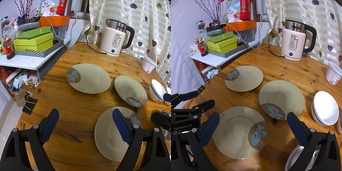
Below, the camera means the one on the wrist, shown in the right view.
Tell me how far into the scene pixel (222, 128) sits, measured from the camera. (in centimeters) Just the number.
18.9

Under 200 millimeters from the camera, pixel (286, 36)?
no

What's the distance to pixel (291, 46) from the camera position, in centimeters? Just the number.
38.2

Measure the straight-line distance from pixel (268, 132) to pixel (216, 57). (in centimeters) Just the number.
56.3

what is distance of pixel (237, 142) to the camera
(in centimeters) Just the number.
16.6

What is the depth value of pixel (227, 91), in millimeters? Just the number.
289

